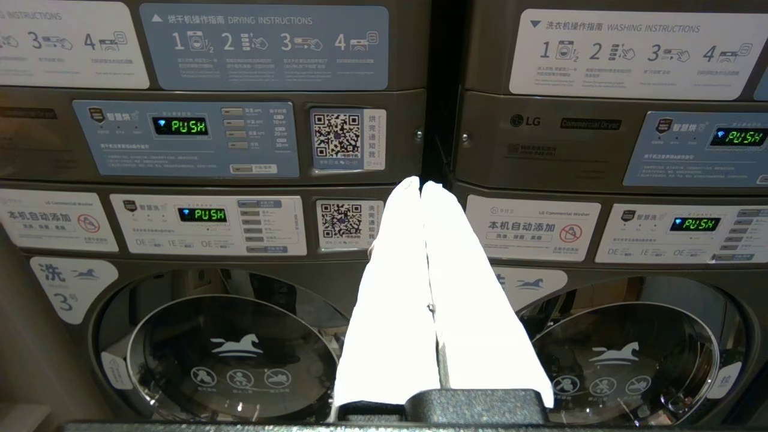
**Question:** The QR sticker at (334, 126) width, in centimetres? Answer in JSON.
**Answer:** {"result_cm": 6.3}

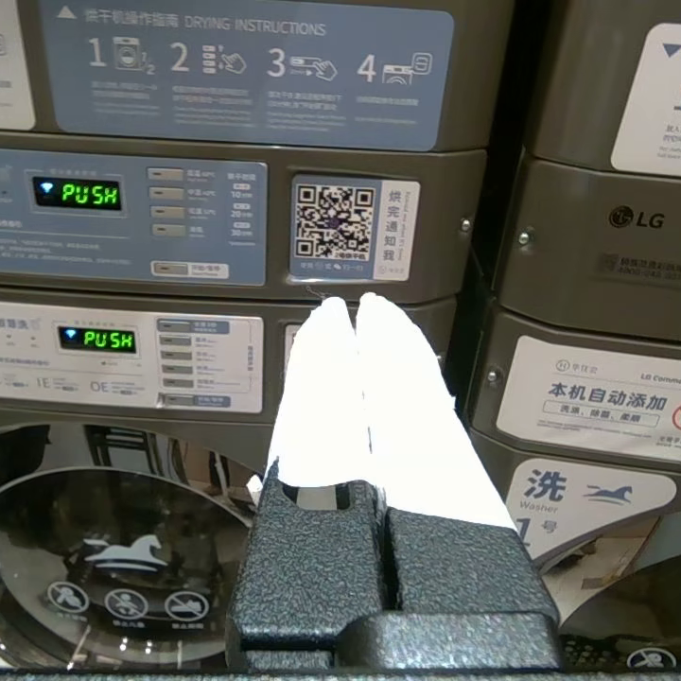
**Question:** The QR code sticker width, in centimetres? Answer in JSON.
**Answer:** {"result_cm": 6.4}

